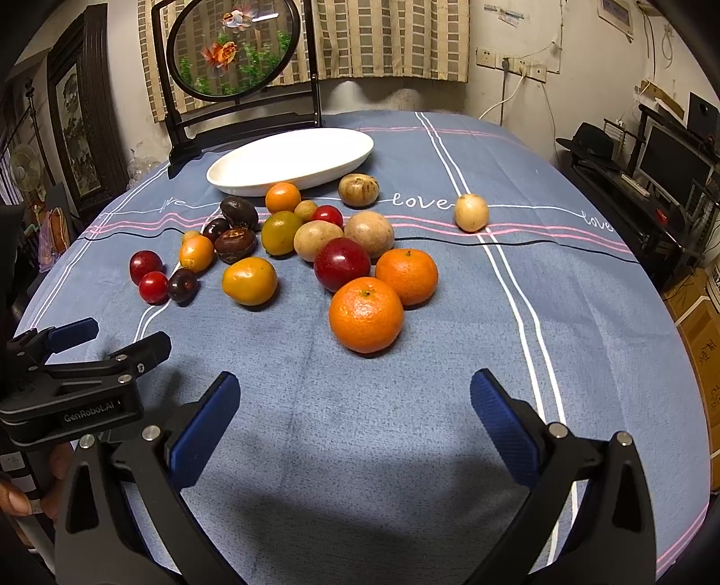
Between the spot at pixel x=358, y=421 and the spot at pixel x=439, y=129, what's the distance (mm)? 533 mm.
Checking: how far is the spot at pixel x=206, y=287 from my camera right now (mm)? 225 mm.
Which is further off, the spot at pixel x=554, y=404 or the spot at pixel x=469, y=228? The spot at pixel x=469, y=228.
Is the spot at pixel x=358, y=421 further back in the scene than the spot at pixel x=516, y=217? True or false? False.
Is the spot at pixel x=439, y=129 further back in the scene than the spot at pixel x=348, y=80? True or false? False.
